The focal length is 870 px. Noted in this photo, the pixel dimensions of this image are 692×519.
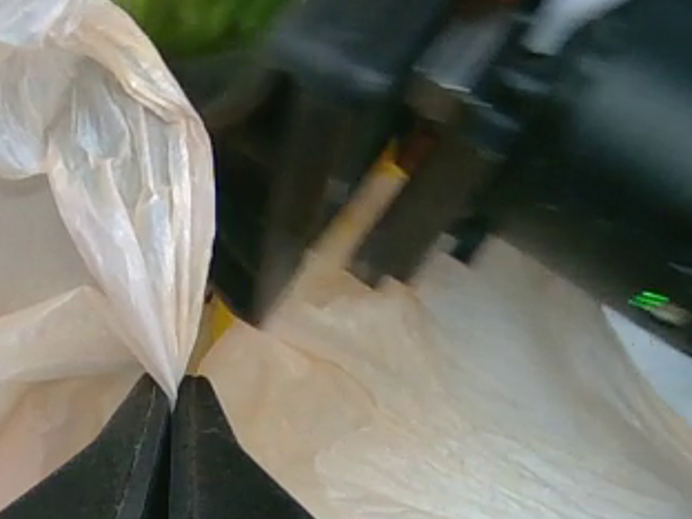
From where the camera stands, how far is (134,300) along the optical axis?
0.14 m

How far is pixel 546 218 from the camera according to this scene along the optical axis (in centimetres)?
16.0

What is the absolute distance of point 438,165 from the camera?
0.479 ft

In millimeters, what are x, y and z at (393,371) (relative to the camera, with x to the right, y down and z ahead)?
(12, 30, 238)

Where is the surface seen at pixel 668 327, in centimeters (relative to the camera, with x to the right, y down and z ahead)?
(5.7, 1.2, 16.5)

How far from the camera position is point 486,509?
24.0 centimetres

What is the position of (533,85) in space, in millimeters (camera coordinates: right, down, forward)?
(27, -26, 134)

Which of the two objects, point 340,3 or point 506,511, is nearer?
point 340,3

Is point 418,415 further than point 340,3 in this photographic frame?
Yes

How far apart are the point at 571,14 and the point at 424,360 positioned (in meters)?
0.12

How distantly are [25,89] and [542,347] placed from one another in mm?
146

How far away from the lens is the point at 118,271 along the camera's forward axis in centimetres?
14.0

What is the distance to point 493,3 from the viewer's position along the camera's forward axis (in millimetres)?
132

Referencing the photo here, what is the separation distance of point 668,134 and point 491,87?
3.5cm

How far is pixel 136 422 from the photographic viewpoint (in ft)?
0.38

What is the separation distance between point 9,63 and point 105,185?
33mm

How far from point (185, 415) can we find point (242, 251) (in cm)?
6.6

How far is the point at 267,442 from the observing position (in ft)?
0.75

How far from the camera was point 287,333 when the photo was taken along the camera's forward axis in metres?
0.23
